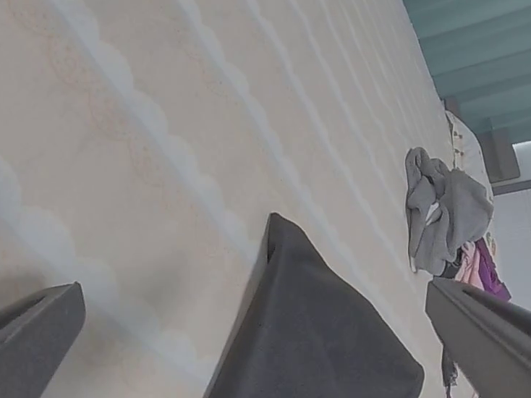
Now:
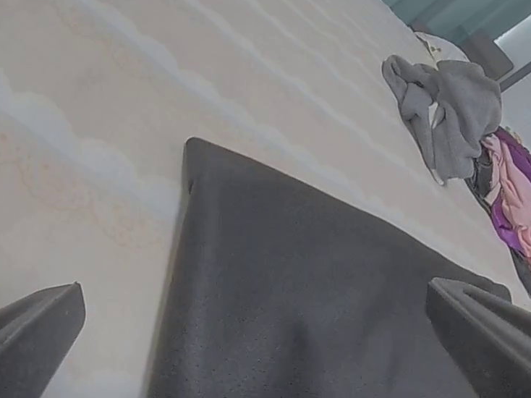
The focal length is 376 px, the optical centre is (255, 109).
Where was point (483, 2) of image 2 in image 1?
[518, 106]
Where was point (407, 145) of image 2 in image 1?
[401, 233]
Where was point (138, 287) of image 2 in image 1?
[232, 310]
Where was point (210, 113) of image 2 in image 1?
[290, 193]
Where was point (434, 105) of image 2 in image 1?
[435, 205]
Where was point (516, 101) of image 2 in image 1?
[507, 210]
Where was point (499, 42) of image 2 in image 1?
[516, 147]
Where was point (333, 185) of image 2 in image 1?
[343, 260]
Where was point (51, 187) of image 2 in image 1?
[205, 242]
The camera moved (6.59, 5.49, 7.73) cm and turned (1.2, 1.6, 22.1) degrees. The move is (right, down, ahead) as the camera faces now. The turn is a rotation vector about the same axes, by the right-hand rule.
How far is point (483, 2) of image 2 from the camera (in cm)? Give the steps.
Match in image 1: (518, 106)
Lens distortion: too large to triangulate
Depth ≈ 156.9 cm
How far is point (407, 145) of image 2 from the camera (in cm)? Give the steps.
Match in image 1: (401, 233)
Lens distortion: too large to triangulate
Depth ≈ 42.9 cm
